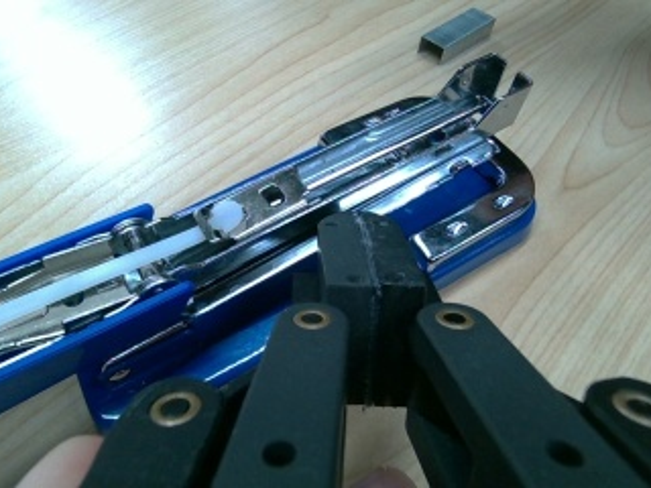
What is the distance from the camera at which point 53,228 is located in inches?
5.15

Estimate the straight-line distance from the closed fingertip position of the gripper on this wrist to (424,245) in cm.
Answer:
1.9

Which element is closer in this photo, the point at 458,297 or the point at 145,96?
the point at 458,297

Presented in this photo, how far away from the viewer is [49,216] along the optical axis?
0.133m

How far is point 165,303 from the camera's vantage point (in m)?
0.086

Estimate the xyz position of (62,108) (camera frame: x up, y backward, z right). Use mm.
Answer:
(51, -161, -99)

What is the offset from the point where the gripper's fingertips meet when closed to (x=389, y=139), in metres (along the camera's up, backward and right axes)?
(0.029, -0.004, 0.010)

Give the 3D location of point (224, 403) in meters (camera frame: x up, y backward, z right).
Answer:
(-0.022, -0.059, -0.014)

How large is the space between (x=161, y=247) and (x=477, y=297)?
0.084 meters

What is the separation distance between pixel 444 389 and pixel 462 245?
62 millimetres

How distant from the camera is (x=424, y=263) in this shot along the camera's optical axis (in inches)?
4.49

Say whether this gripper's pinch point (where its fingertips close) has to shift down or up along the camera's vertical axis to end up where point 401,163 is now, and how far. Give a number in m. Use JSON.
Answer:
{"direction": "up", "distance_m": 0.023}

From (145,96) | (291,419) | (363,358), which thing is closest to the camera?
(291,419)

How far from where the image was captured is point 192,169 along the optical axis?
0.481 ft

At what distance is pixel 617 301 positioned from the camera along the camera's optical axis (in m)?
0.126

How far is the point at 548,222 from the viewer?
0.461ft

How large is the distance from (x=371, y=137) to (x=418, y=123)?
0.54 inches

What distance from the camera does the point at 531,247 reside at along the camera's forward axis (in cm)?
13.5

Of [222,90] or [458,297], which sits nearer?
[458,297]

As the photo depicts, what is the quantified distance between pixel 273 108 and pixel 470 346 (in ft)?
0.416

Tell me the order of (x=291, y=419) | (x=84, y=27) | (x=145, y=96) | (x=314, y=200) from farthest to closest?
(x=84, y=27)
(x=145, y=96)
(x=314, y=200)
(x=291, y=419)

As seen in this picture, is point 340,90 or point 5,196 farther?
point 340,90

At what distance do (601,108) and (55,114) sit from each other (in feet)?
0.679

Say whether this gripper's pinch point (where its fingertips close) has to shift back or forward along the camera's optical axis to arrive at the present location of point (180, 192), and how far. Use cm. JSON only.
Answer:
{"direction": "forward", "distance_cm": 2.9}

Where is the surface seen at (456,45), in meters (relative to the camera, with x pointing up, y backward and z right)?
(0.082, -0.184, 0.054)

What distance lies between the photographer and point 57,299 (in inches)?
3.28
